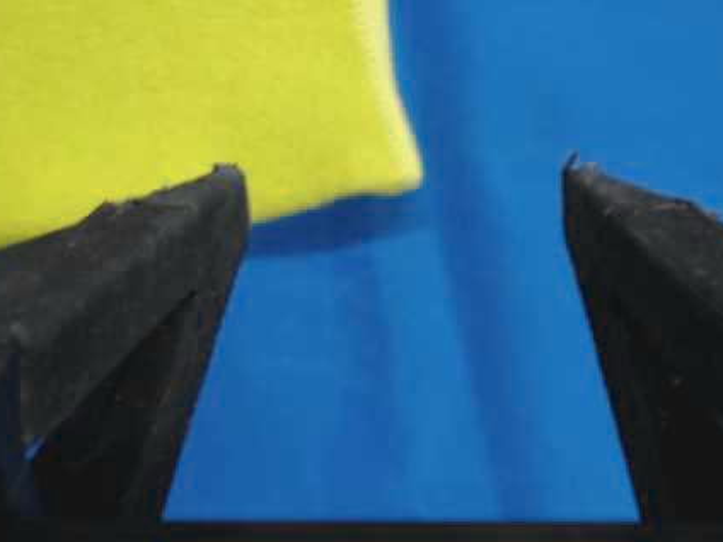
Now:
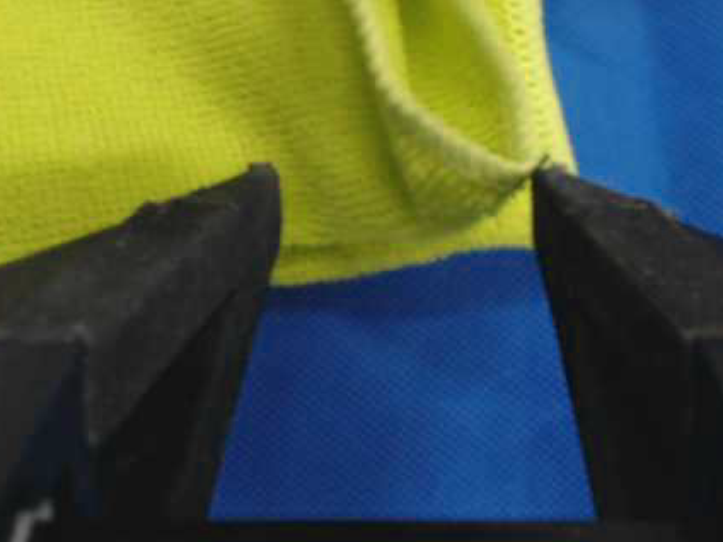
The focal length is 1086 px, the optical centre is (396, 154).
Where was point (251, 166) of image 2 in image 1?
moved
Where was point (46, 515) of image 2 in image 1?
on the gripper
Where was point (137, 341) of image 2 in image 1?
on the gripper
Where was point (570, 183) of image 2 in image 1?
on the gripper
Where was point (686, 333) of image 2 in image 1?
on the gripper
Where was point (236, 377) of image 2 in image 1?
on the gripper
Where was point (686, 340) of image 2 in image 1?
on the gripper
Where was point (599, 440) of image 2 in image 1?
on the gripper
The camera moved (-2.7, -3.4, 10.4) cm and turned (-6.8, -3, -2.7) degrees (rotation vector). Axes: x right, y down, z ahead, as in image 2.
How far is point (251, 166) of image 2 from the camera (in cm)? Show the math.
Match in image 1: it moved, so can't triangulate
Depth: about 15.8 cm
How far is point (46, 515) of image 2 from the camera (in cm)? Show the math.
Match in image 1: it moves with the camera, so can't triangulate
Depth: about 8.3 cm
